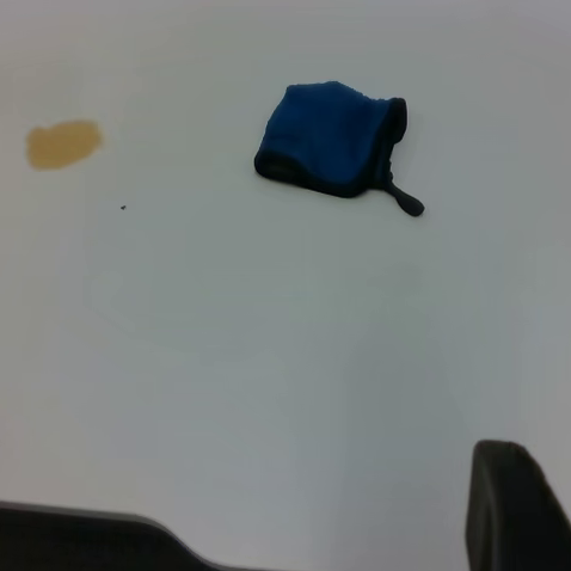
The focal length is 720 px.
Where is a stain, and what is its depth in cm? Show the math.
Location: (65, 143)
Opposite edges: (28, 152), (101, 137)
Size in the image = √((101 − 28)² + (152 − 137)²) = 75 px
Real size ≈ 6.4 cm
Distance = focal length × real size / size in the image = 720 × 6.4 / 75 = 61.4 cm
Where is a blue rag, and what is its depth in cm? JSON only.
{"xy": [330, 137], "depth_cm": 62.5}
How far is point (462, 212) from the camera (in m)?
0.595
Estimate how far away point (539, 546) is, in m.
0.091
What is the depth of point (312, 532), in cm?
45.5
